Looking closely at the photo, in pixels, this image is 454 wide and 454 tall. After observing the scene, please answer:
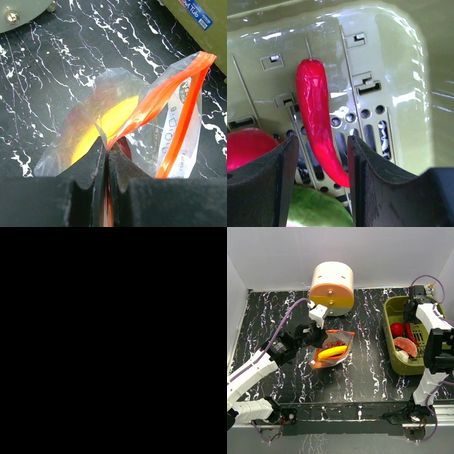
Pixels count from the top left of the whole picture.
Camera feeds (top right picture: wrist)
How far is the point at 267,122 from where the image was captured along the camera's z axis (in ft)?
0.644

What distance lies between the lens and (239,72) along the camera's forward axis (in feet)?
0.574

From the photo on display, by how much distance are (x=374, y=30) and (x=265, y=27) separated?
0.093 metres

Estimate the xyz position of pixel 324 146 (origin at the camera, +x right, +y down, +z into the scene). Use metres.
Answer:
(-0.014, 0.030, 0.186)

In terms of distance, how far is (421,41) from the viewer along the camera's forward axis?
19.4 cm

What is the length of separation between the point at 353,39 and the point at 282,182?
5.31 inches

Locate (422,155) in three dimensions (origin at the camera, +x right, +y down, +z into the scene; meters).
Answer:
(0.095, 0.049, 0.240)

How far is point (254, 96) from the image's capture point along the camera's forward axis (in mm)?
186

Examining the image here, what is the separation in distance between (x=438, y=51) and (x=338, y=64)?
0.290 feet

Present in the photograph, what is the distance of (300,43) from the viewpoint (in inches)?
6.95

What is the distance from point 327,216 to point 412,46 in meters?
0.184

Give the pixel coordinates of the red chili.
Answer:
(315, 113)

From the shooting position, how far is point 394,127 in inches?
8.80

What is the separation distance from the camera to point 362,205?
98mm

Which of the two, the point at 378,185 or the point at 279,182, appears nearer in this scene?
the point at 378,185

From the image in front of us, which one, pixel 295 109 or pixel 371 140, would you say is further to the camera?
pixel 371 140

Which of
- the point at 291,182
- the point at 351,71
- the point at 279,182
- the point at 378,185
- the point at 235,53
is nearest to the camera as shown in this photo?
the point at 378,185

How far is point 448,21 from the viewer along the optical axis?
0.155 meters

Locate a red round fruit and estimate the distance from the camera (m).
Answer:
(234, 151), 0.142 m

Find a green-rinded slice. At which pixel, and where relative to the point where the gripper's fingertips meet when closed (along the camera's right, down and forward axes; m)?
(315, 212), offset (-0.011, 0.078, 0.047)
